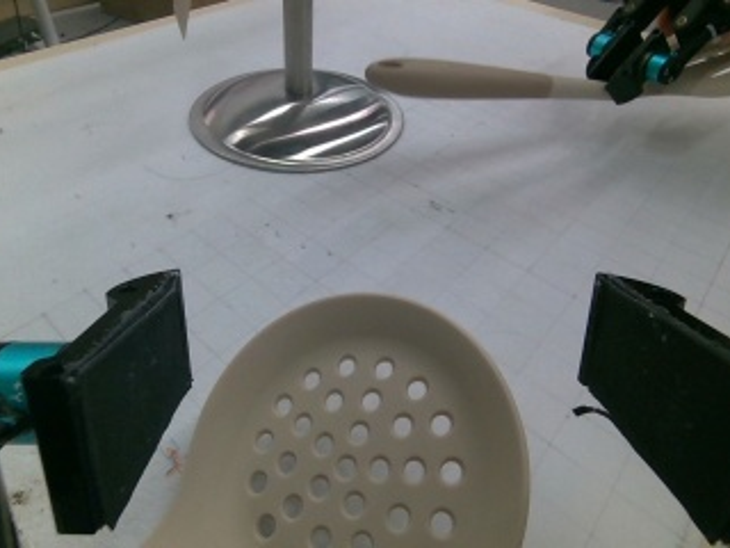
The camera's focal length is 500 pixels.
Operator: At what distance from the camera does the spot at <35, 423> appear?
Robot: 6.0 cm
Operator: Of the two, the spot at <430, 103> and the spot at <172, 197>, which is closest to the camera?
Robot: the spot at <172, 197>
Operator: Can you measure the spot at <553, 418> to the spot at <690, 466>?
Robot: 12.6 cm
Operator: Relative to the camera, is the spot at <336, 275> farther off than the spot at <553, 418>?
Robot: yes
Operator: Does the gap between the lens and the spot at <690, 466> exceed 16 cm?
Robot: no
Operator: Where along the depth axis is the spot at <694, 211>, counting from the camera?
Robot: 30.5 cm
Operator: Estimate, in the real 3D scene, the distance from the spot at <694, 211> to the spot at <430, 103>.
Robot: 18.8 cm
